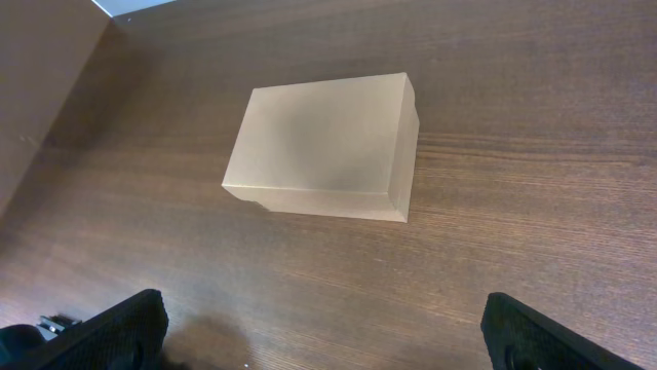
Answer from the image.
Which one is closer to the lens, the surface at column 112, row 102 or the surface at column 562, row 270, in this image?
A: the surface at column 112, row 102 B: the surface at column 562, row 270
B
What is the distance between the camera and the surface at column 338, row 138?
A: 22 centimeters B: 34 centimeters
B
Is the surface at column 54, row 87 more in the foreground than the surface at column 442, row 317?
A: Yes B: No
B
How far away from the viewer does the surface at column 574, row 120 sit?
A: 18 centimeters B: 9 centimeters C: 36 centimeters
C
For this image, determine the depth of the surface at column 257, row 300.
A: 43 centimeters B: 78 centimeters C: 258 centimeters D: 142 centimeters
A
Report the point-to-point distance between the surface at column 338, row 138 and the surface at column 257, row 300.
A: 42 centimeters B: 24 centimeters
B
